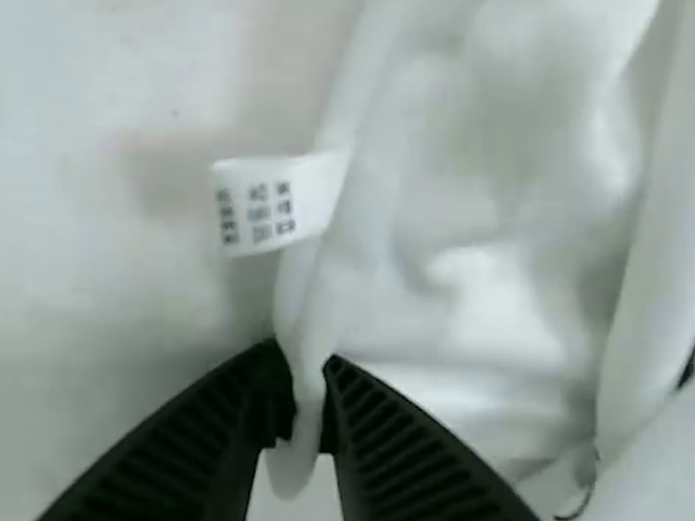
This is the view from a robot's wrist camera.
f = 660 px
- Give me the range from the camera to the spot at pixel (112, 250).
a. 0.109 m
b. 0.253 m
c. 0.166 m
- a.
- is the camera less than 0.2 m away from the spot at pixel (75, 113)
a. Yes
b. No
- a.
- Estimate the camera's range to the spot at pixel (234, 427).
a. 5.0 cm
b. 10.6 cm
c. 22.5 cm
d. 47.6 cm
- b.
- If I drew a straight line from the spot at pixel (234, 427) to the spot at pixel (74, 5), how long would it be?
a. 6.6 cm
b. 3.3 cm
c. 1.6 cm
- a.
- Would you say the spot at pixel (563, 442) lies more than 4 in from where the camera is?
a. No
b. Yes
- b.
